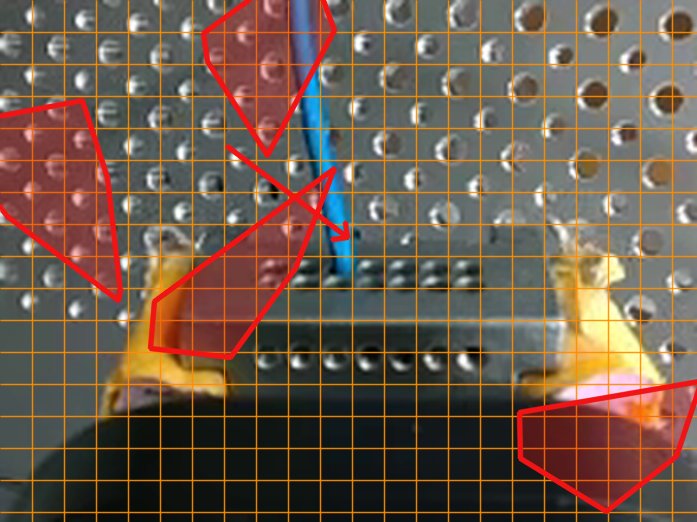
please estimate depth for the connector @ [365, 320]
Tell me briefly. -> Depth: 11.1 cm.
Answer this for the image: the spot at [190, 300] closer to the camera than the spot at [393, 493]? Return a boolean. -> false
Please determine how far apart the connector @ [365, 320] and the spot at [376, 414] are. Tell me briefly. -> Best guess: 2.5 cm.
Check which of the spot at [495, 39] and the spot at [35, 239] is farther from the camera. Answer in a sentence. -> The spot at [35, 239], it's more distant.
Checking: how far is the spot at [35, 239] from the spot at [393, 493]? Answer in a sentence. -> They're about 31.0 cm apart.
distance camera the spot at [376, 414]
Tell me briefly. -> Around 8.8 cm.
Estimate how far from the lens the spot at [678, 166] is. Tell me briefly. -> 28.4 cm, roughly.
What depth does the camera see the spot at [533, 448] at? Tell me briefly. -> About 8.3 cm from the camera.
